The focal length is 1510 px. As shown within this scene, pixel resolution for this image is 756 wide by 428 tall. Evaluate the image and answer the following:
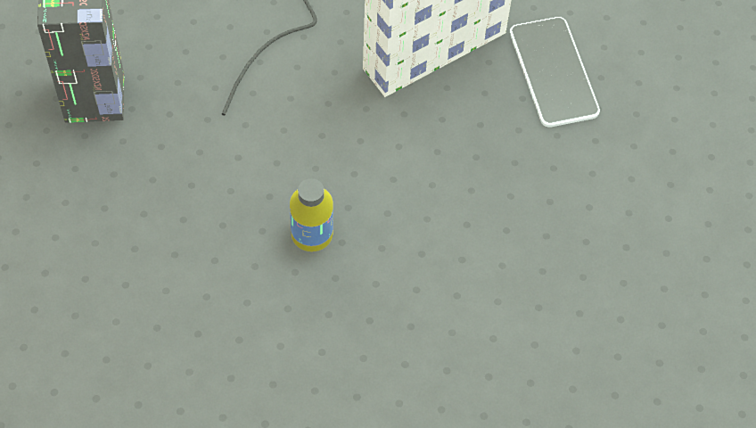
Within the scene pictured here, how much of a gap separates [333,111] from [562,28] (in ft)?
1.065

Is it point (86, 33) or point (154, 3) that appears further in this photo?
point (154, 3)

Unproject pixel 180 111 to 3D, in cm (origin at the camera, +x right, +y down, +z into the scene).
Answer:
(-24.9, -12.9, 190.3)

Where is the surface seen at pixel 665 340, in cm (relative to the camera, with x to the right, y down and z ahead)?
(33.7, 14.8, 176.6)

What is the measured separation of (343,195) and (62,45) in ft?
1.249

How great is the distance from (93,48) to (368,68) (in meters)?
0.360

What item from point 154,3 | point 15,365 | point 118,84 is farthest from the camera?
point 154,3

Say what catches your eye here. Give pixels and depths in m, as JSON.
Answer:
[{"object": "box", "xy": [83, 58], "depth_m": 1.773}]

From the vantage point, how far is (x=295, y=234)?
5.878 feet

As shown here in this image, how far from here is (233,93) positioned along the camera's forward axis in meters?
1.914

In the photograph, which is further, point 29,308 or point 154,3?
point 154,3

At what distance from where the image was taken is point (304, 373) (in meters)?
1.734

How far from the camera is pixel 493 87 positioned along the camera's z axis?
1934 millimetres

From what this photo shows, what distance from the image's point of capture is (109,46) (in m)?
1.776

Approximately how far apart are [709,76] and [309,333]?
63.0cm

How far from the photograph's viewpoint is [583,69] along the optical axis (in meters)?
1.941

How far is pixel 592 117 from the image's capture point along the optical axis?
6.264 feet

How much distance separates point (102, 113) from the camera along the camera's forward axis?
1.878 metres
